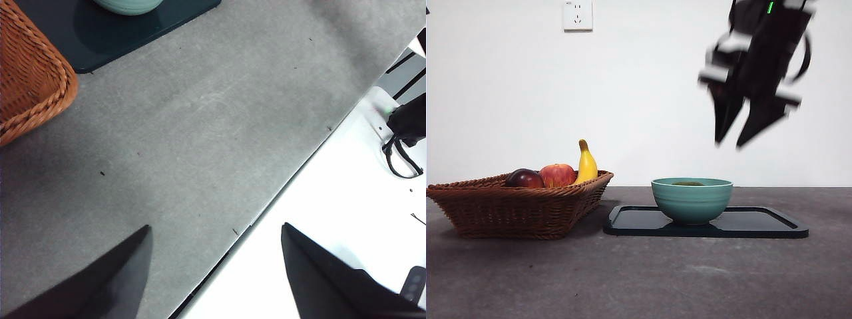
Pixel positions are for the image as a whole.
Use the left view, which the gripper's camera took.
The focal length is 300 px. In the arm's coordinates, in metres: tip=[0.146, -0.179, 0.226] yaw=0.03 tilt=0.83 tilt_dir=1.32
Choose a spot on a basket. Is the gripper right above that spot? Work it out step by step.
Basket: pixel (30, 80)
Spot straight below the gripper: (158, 271)
Error right in the picture ≈ -0.145 m
Error up in the picture ≈ 0.173 m
Picture right, in the arm's axes = (cos(yaw), sin(yaw)) = (cos(0.03), sin(0.03)) = (1.000, 0.030)
Picture up, in the arm's axes = (-sin(yaw), cos(yaw)) = (-0.030, 1.000)
Move = error right × picture right + error up × picture up = -0.145 × (1.000, 0.030) + 0.173 × (-0.030, 1.000) = (-0.150, 0.169) m
Target = tip + move = (0.146, -0.179) + (-0.150, 0.169) = (-0.004, -0.010) m
Length of the move = √((-0.150)² + 0.169²) = 0.226 m
Lined up (within 0.02 m)? 0.226 ≥ 0.02, so no
